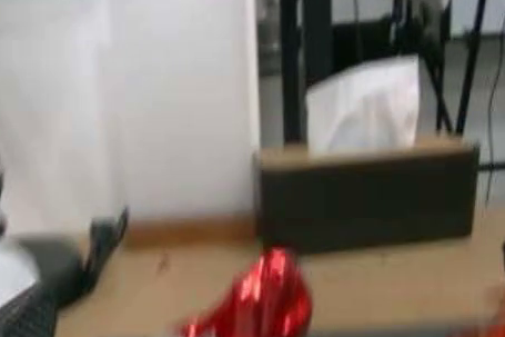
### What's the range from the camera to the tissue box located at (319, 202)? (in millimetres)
564 mm

